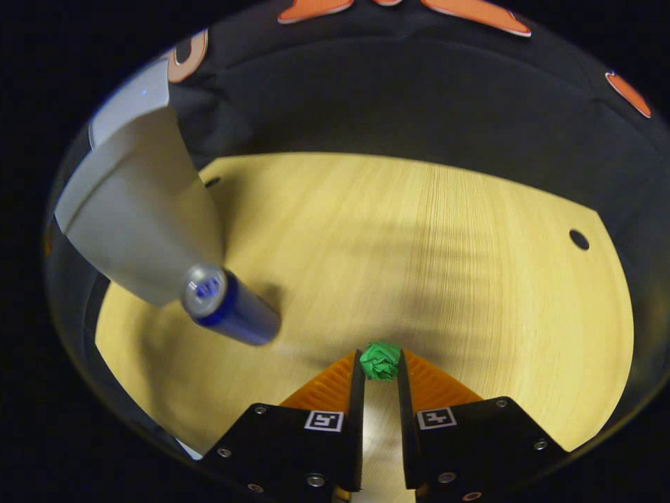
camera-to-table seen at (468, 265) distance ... 27.1 centimetres.
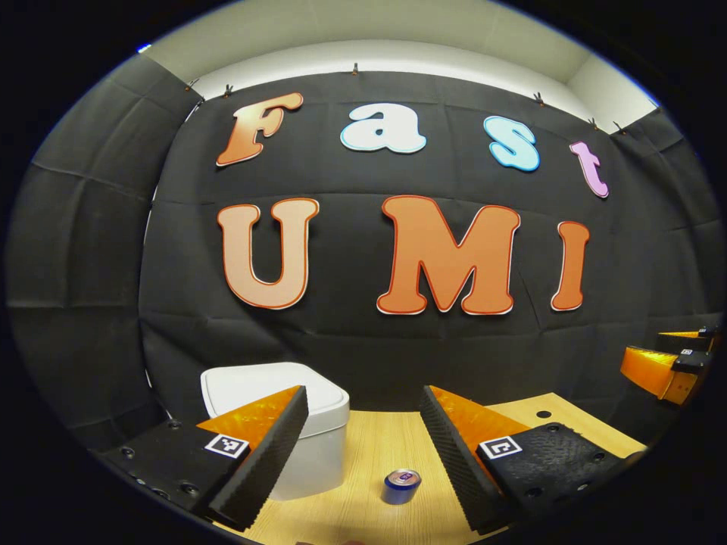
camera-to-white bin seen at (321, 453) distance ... 28.1 centimetres.
